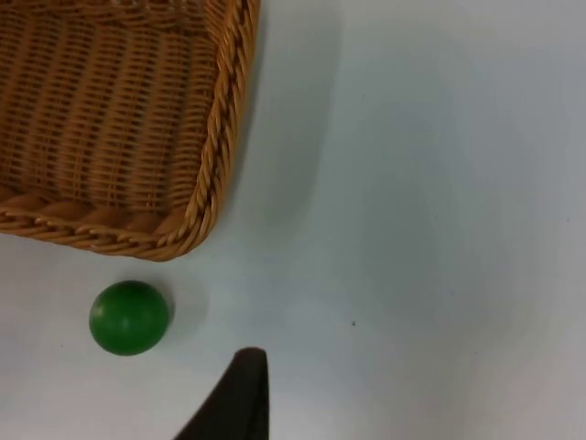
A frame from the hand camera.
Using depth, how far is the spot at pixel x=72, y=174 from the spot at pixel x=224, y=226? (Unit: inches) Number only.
4.0
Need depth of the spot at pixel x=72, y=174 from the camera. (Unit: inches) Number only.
14.2
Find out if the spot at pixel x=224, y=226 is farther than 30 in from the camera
Nope.
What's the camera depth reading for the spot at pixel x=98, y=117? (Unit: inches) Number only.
14.4
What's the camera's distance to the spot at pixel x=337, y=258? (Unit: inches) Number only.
13.9
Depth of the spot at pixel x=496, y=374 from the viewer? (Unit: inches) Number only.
13.1
